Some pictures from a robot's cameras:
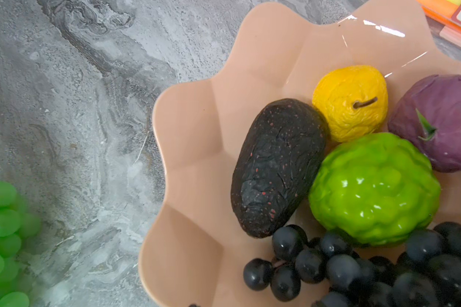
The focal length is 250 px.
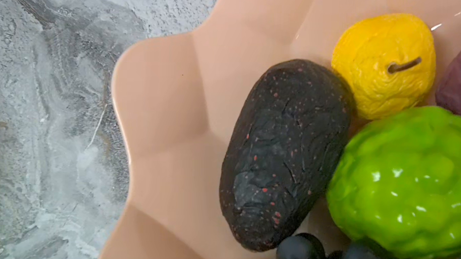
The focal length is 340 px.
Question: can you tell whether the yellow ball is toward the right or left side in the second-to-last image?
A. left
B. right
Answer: B.

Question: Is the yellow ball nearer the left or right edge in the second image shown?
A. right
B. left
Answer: A.

